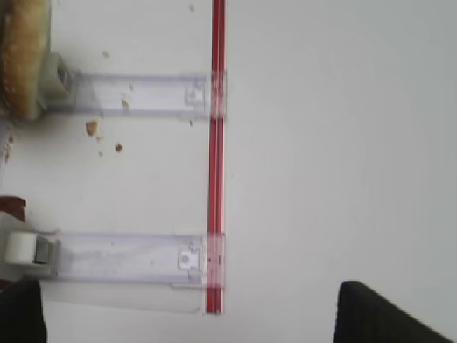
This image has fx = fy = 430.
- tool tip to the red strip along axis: 27.8 cm
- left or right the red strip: right
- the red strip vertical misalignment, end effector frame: up: 7.1 cm
